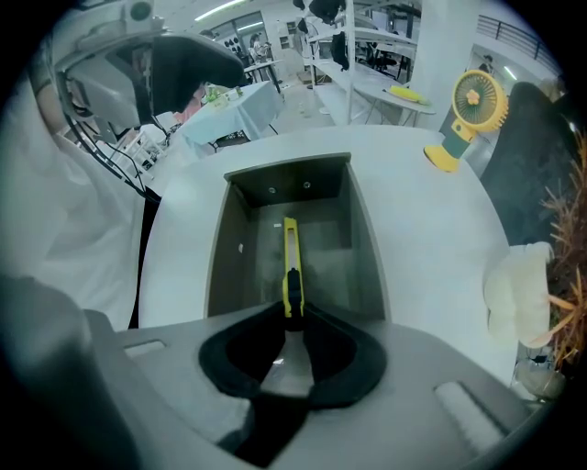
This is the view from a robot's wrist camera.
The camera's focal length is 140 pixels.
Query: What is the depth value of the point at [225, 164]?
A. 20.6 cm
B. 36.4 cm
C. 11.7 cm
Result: A
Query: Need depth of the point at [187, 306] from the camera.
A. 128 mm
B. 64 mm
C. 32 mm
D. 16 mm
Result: A
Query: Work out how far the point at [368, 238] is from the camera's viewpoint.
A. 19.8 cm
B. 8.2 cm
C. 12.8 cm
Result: B
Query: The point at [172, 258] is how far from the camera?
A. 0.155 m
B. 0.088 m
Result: A
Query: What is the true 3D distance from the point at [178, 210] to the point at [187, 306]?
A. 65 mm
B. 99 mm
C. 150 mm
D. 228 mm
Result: C
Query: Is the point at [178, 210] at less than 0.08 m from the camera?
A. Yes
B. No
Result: B
